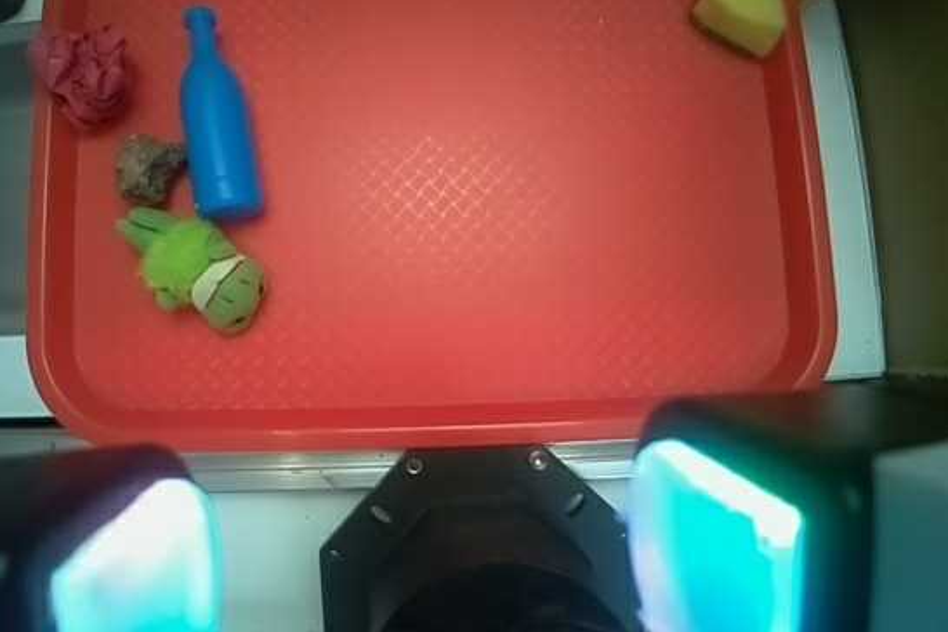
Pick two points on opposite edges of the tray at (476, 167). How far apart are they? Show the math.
Real size ≈ 41.3 cm
Edge pixels: (34, 168), (819, 157)
Size in the image = sqrt((819 - 34)^2 + (168 - 157)^2) = 785 px
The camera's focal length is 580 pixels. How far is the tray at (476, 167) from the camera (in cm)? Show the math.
Distance = focal length * real size / size in the image = 580 * 41.3 / 785 = 30.5 cm
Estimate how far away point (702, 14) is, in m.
0.304
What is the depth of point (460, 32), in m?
0.308
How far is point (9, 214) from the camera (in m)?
0.309
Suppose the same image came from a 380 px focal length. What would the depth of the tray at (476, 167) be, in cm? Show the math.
Distance = focal length * real size / size in the image = 380 * 41.3 / 785 = 20.0 cm
